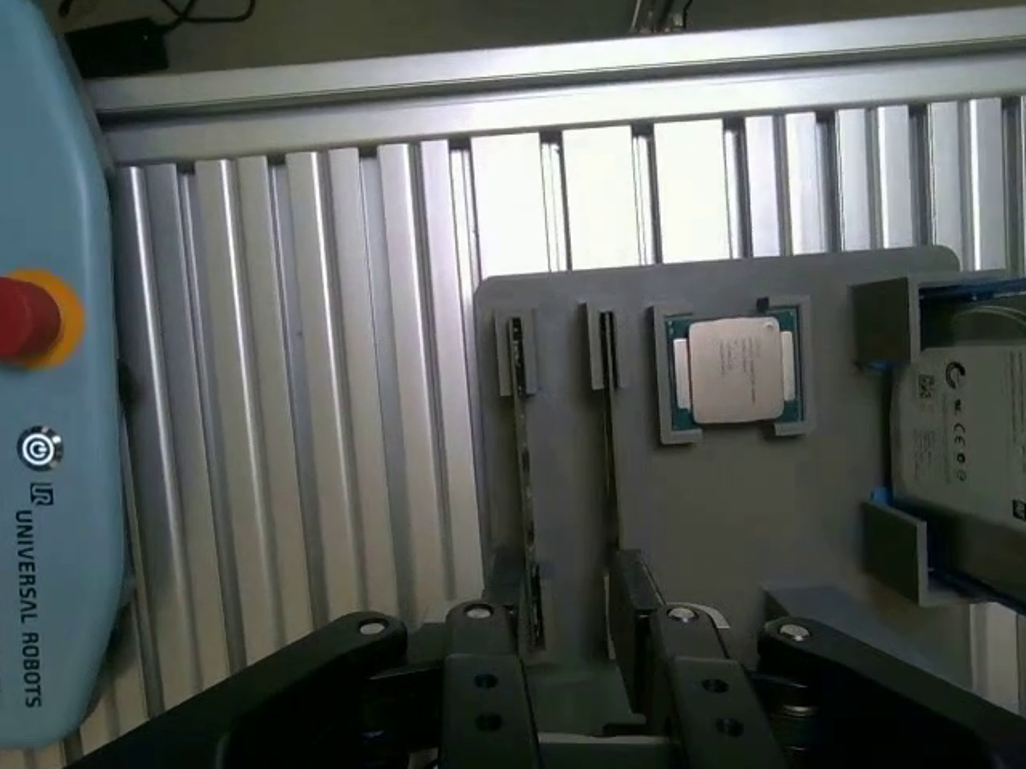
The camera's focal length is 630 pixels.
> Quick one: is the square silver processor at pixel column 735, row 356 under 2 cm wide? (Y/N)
N
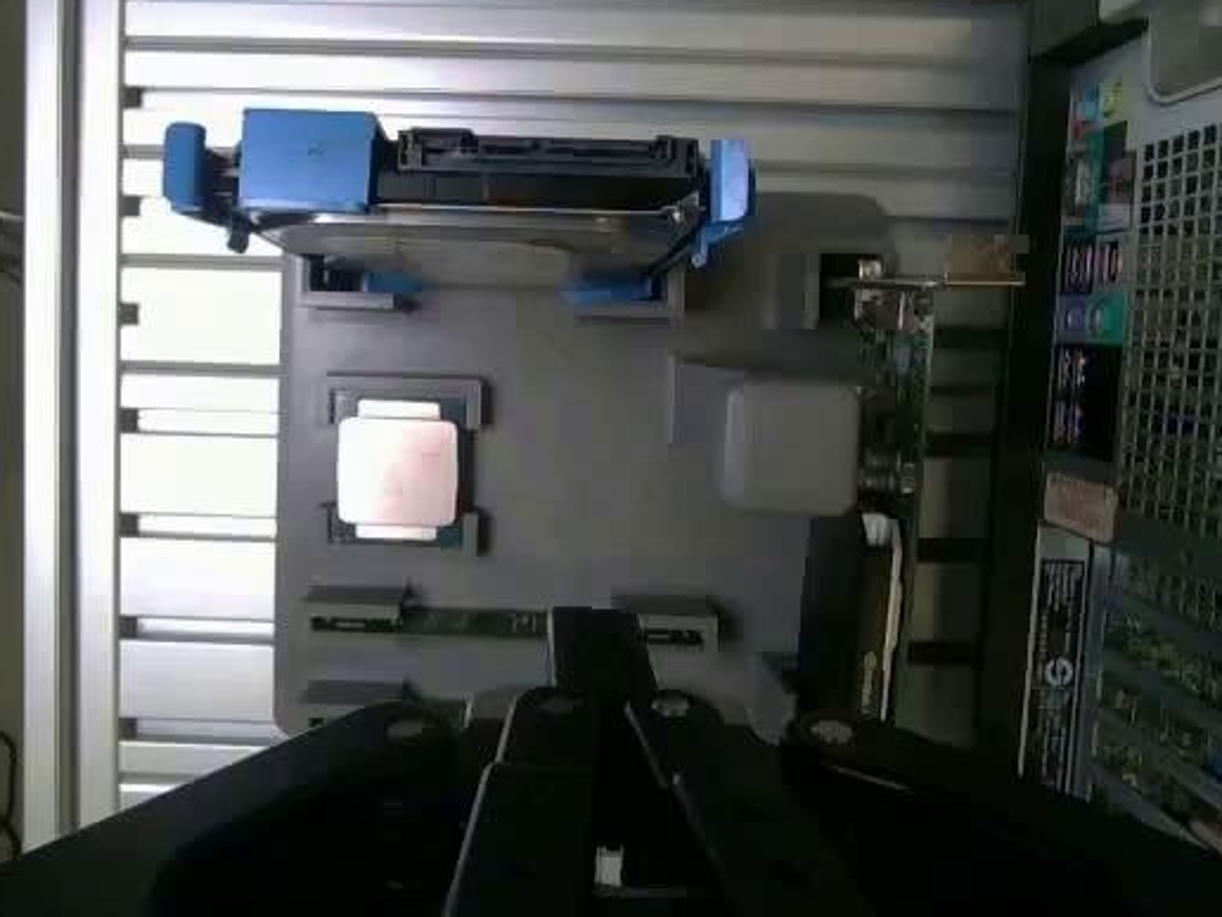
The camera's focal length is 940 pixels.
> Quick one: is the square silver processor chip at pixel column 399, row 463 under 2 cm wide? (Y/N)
N
